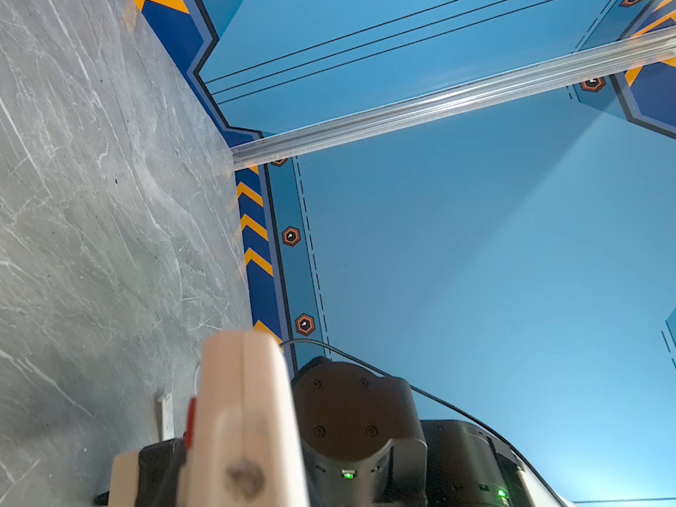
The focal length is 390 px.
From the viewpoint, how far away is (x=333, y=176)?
0.97 m

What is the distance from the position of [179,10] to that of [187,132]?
17.0cm

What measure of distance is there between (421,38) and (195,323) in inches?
24.89

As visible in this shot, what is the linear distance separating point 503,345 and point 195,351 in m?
0.64

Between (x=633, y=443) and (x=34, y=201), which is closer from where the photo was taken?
(x=34, y=201)

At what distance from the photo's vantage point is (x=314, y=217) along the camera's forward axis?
95.1 cm

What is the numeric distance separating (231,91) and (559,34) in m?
0.65

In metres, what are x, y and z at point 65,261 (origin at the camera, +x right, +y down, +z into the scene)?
(-0.211, 0.007, 0.262)

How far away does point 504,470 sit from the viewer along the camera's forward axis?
318 millimetres

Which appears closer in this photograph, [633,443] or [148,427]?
[148,427]

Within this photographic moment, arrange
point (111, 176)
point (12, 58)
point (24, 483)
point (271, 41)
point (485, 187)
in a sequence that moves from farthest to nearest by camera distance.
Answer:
point (485, 187)
point (271, 41)
point (111, 176)
point (12, 58)
point (24, 483)

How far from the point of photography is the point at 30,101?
24.6 cm

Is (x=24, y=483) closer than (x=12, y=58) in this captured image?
Yes

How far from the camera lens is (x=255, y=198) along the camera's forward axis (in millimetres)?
964

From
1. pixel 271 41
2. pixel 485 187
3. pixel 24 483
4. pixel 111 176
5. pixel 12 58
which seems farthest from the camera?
pixel 485 187

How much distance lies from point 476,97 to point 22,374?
981 millimetres

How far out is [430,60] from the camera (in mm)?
839

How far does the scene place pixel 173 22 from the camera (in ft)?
1.82

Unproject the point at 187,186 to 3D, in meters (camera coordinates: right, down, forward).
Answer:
(-0.231, -0.097, 0.562)

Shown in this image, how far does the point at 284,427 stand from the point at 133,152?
0.43 m

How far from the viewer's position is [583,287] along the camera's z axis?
0.91 metres

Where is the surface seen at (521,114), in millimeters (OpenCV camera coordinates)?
(381, -288, 979)

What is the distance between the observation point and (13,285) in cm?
21.0
